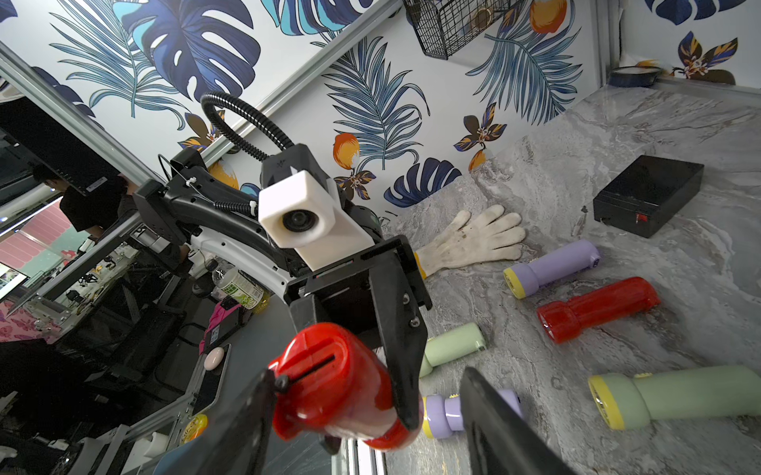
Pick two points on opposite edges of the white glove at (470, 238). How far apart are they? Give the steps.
True size ≈ 20.1 cm
Edges: (420, 249), (522, 228)
Size in the image = √((522 - 420)² + (249 - 228)²) = 104 px
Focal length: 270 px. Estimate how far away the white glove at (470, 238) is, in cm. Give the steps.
Distance from the camera = focal length · true size / size in the image = 270 · 20.1 / 104 = 52.2 cm
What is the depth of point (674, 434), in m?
0.257
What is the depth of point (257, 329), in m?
0.725
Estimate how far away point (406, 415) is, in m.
0.122
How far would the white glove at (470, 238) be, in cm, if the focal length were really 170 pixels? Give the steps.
Distance from the camera = focal length · true size / size in the image = 170 · 20.1 / 104 = 32.9 cm
